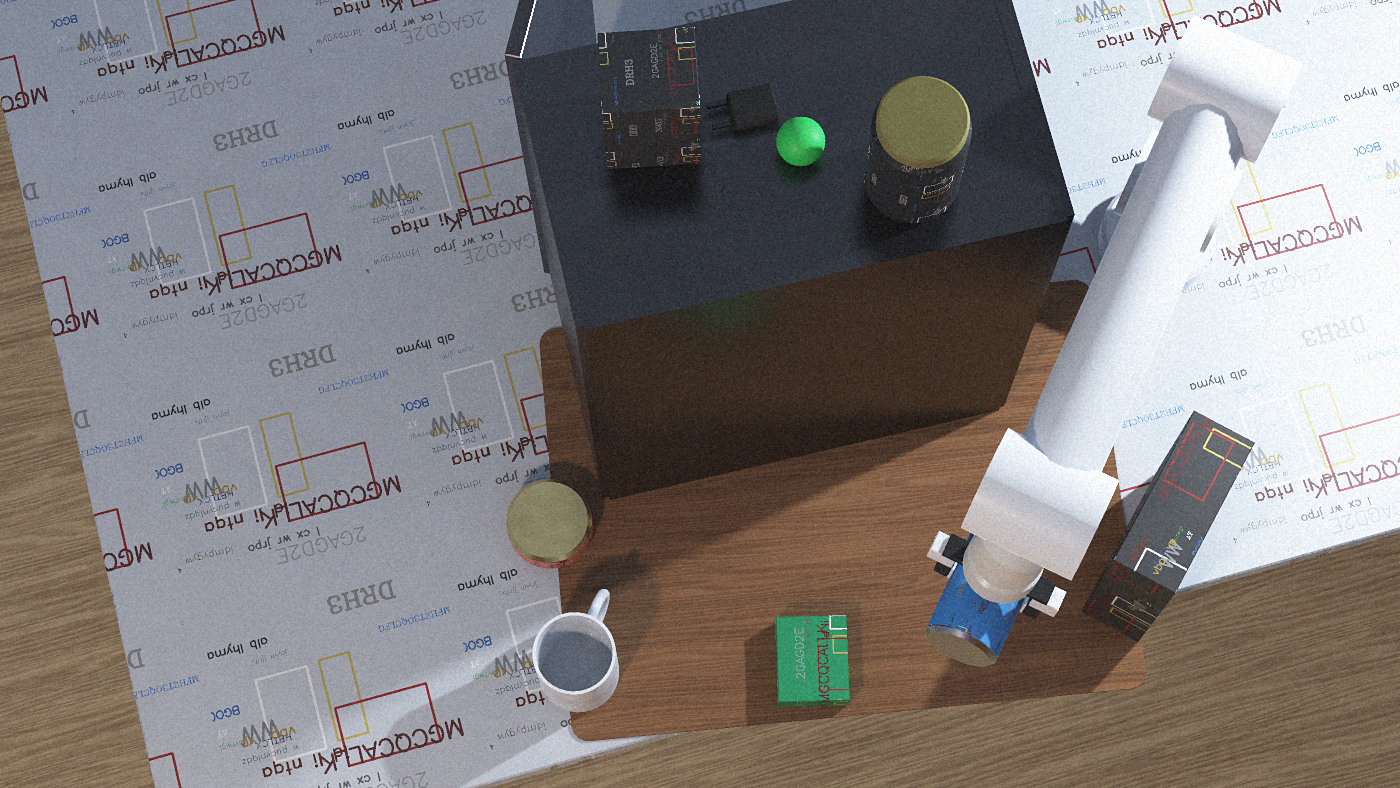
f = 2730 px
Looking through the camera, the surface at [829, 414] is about 262 cm away.
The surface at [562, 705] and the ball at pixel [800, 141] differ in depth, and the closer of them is the ball at pixel [800, 141].
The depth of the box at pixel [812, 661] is 266 cm.
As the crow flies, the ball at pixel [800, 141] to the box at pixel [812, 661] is 65 cm.
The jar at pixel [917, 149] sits 210 cm from the camera.
